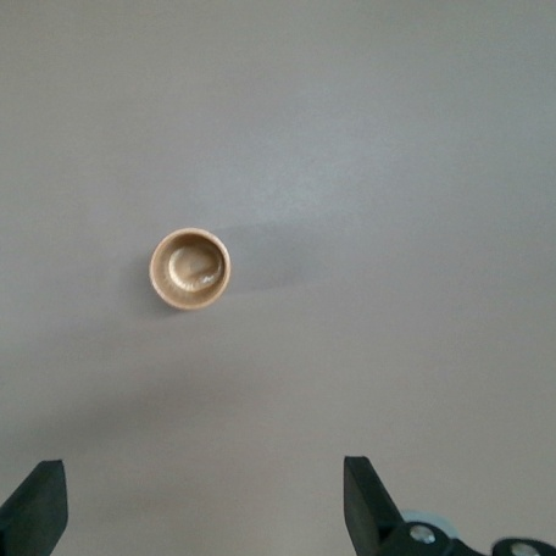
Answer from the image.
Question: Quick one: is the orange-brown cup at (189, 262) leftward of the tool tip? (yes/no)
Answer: Yes.

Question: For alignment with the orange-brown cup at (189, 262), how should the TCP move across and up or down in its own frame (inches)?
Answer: 1.7 left, then 2.0 up

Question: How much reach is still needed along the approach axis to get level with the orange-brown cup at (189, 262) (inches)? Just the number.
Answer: 16.8

